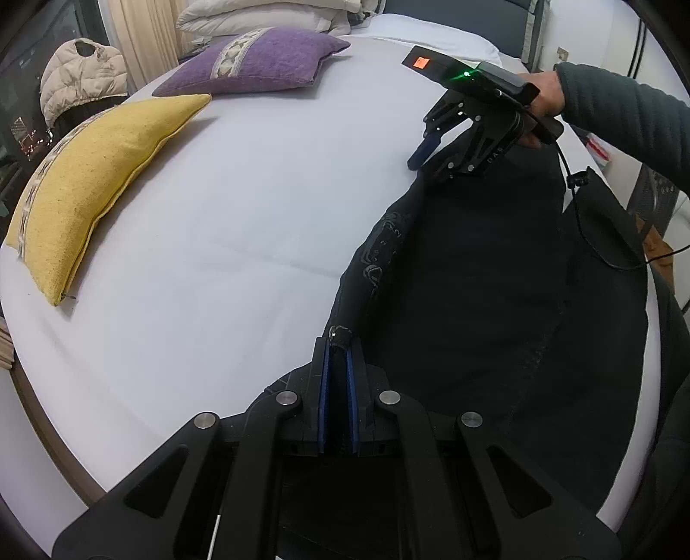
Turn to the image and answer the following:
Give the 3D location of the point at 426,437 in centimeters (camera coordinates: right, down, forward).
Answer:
(2.3, 4.2, 6.1)

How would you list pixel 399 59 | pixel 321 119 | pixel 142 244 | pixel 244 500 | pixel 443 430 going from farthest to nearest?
pixel 399 59 → pixel 321 119 → pixel 142 244 → pixel 443 430 → pixel 244 500

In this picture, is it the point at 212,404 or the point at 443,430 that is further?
the point at 212,404

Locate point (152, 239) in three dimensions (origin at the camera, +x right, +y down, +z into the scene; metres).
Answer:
(-0.264, -0.058, 0.306)

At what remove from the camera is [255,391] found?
0.726 ft

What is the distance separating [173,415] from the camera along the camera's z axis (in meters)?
0.203

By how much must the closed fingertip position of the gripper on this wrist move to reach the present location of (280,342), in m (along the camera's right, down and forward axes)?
(-0.056, 0.024, 0.115)

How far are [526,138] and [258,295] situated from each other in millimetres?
413

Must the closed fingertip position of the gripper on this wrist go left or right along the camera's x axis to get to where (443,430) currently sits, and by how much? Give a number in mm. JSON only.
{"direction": "right", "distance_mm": 32}

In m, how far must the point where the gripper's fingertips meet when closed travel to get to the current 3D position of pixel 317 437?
0.065

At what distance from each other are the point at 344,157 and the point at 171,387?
389 millimetres

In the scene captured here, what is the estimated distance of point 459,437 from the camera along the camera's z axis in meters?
0.063

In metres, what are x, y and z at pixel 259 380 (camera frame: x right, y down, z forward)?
(-0.075, 0.092, 0.227)

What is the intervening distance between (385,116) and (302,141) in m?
0.190

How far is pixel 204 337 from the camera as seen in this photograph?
0.804 ft

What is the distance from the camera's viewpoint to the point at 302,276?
0.922 ft

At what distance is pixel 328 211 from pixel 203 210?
17.6 centimetres

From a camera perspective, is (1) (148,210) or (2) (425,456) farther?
(1) (148,210)

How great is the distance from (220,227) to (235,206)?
39mm

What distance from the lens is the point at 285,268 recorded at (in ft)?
0.936

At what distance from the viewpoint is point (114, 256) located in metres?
0.291

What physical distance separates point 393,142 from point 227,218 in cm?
30.1

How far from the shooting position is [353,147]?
1.315ft

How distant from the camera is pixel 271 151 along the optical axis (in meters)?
0.393

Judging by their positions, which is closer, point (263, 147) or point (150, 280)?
point (150, 280)

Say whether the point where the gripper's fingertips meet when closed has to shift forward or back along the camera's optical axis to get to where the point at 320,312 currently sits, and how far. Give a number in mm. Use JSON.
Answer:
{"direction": "forward", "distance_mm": 130}

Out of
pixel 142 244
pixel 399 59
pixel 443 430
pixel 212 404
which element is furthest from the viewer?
pixel 399 59
